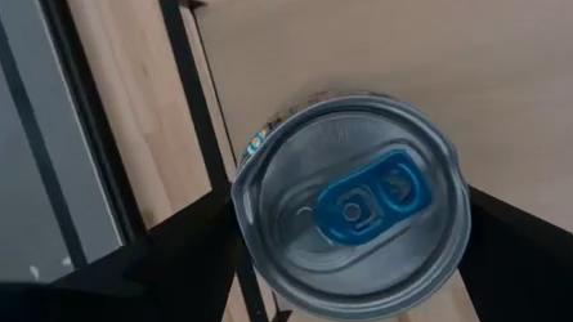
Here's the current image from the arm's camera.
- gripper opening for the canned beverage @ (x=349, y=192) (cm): 4.7
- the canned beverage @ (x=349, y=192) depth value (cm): 8.7
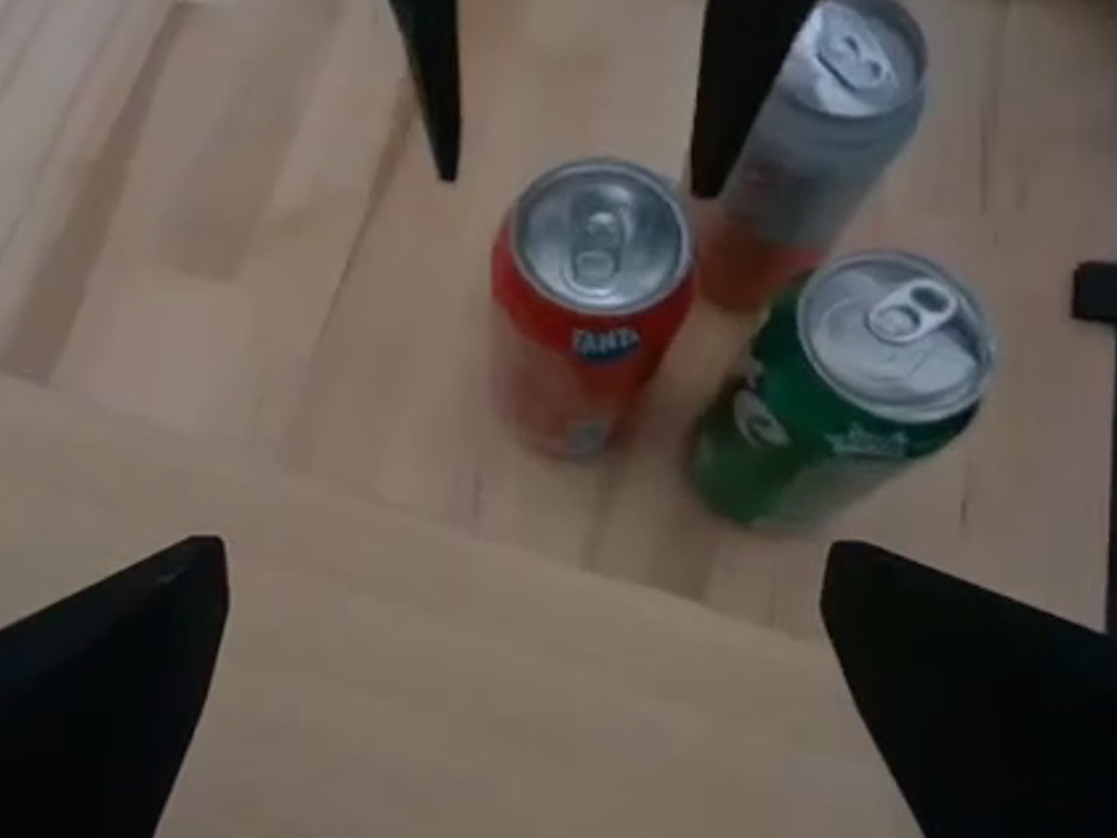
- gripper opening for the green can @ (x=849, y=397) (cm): 6.0
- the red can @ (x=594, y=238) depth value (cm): 25.3
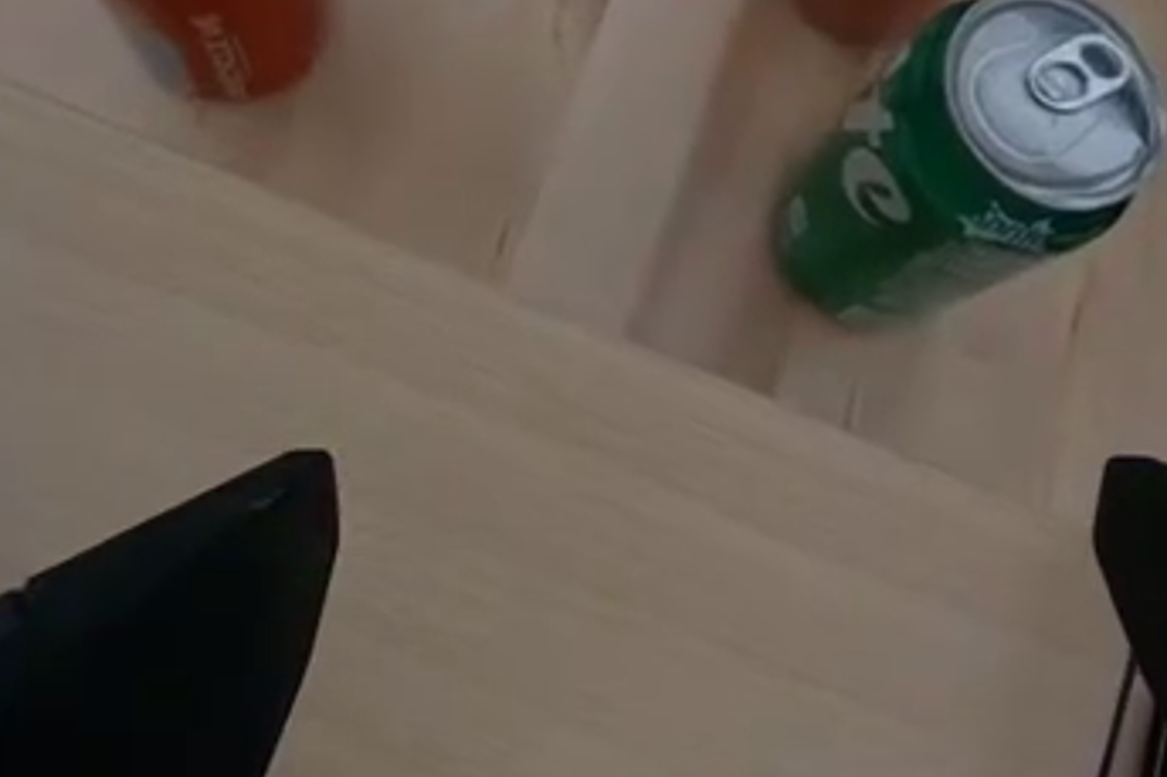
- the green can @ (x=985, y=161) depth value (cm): 24.3
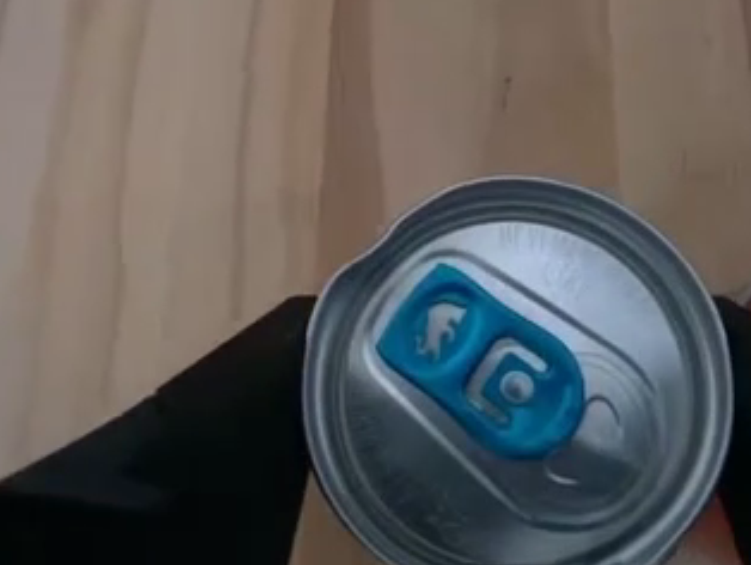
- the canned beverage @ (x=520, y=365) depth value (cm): 8.9
